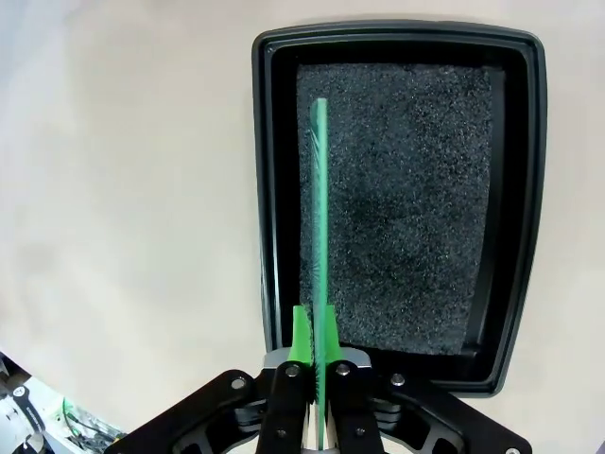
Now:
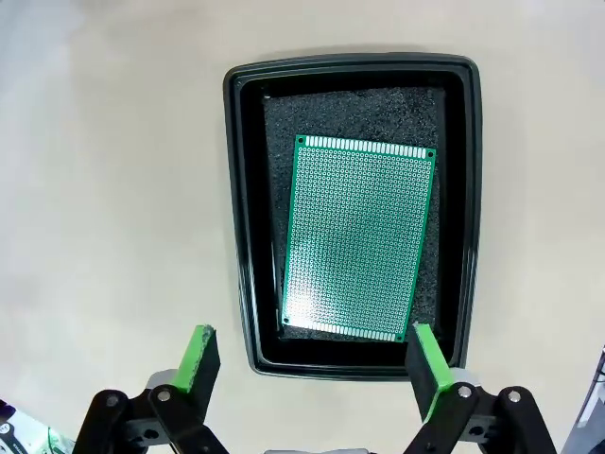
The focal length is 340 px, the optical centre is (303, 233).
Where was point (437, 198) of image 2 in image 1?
[486, 197]
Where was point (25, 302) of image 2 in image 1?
[42, 267]
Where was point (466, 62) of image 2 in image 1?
[530, 39]
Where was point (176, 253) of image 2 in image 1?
[192, 230]
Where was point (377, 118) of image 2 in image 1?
[425, 98]
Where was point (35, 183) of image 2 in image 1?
[56, 147]
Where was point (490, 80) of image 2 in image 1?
[554, 69]
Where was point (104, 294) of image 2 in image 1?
[117, 267]
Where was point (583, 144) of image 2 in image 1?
out of view
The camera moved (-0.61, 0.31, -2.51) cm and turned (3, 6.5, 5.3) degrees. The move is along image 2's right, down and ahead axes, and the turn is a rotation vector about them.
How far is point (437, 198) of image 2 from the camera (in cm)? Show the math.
Same point in image 1: (486, 197)
Lens distortion: too large to triangulate
Depth ≈ 18.7 cm
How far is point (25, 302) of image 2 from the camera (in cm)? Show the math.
Same point in image 1: (42, 267)
Lens distortion: too large to triangulate
Depth ≈ 29.1 cm
